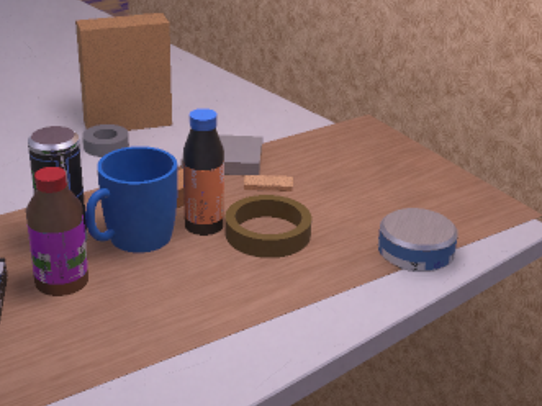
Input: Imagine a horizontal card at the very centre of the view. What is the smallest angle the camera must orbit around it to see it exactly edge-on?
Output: 30 degrees
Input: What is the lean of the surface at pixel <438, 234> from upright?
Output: 89 degrees
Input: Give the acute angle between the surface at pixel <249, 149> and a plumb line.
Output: 90 degrees
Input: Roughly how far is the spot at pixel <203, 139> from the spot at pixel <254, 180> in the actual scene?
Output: 165 mm
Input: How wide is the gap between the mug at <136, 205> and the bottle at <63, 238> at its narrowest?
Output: 15 mm
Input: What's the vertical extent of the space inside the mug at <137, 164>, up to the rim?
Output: 89 mm
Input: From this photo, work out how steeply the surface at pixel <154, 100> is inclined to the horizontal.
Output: 90 degrees
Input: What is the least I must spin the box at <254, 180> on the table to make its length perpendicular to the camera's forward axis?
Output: 1 degree
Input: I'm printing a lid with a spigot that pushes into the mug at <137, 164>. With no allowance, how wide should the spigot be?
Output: 78 mm
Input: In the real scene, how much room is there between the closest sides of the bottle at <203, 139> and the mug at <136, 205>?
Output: 9 mm
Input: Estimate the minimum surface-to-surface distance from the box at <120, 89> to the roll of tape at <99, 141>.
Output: 8 mm
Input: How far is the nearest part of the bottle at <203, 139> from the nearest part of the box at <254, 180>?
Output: 73 mm
